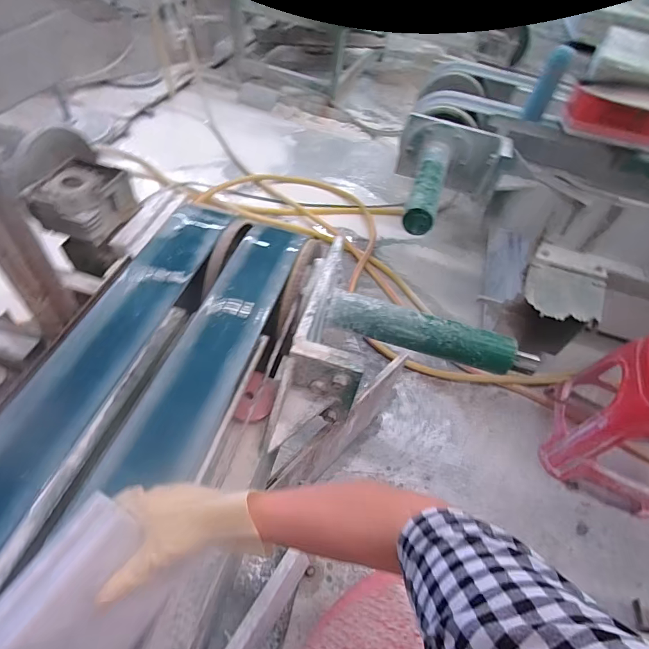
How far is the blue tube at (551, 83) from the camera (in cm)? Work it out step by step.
Endpoints: (567, 45), (527, 121)
True span ≈ 25.5 cm
Span in pixels = √((567 − 527)² + (121 − 45)²) = 86 px
Focal length ≈ 400 px
Depth = focal length × true span ÷ span in pixels = 400 × 25.5 ÷ 86 = 118.6 cm
